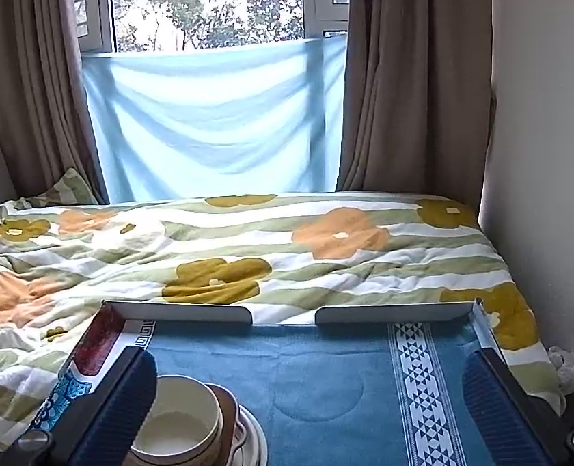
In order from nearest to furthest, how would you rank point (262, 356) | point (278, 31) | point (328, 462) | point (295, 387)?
1. point (328, 462)
2. point (295, 387)
3. point (262, 356)
4. point (278, 31)

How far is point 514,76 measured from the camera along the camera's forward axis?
3.829 ft

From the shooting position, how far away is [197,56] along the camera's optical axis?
5.355 ft

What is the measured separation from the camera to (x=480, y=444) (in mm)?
433

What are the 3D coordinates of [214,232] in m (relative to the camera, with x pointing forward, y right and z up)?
(1.359, -0.235, 0.001)

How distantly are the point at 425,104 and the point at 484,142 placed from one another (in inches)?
10.57

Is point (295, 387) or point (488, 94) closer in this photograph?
point (295, 387)

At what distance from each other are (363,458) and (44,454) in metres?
0.454

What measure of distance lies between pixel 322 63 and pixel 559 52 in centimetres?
97.1

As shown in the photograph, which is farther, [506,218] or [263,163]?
[263,163]

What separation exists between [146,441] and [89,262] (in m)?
0.936

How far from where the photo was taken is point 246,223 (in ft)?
4.541

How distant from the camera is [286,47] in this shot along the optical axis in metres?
1.609

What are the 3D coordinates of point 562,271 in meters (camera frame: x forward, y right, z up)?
(0.949, 0.735, -0.102)

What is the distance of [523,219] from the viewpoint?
119.6 cm

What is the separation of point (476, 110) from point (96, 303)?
1416 mm

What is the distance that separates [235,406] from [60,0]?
175.0cm

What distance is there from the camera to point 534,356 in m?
0.746

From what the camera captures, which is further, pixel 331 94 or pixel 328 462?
pixel 331 94

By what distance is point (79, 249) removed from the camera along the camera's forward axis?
1.272m

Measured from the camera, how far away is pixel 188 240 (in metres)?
1.342

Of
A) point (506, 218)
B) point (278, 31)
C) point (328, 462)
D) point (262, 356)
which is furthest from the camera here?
point (278, 31)

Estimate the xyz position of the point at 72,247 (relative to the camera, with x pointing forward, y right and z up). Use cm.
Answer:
(127.8, -72.1, -4.4)
